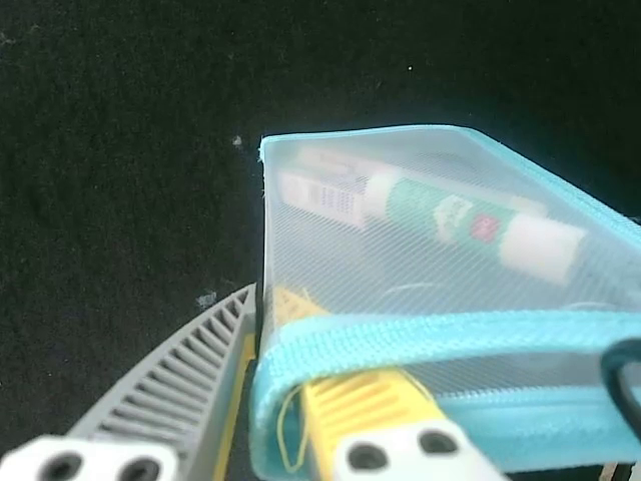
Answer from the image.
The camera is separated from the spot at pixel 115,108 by 298 mm.
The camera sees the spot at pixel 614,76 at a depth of 284 mm.
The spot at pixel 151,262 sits 294 mm from the camera.
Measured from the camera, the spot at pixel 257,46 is 295 mm away.
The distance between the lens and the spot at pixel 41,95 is 301 mm.
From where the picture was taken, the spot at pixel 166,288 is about 294 mm away.
